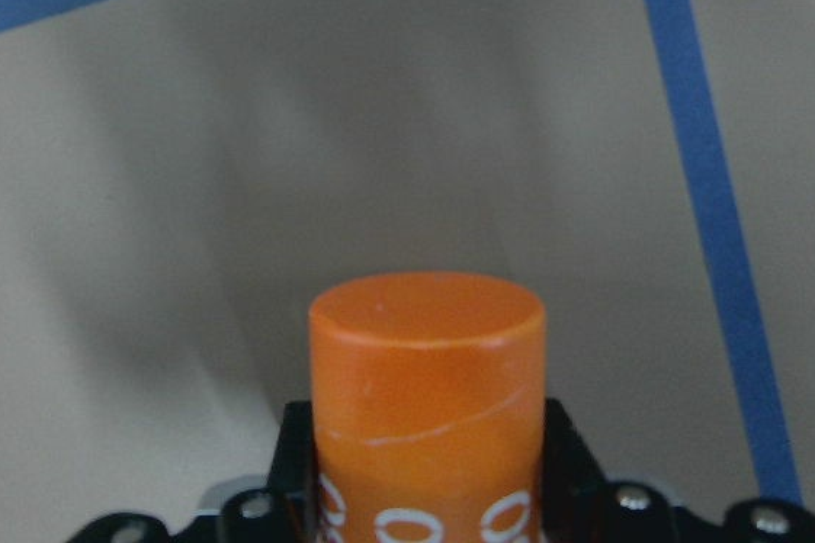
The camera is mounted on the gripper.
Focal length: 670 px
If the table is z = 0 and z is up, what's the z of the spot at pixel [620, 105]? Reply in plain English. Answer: Its height is 0 millimetres.
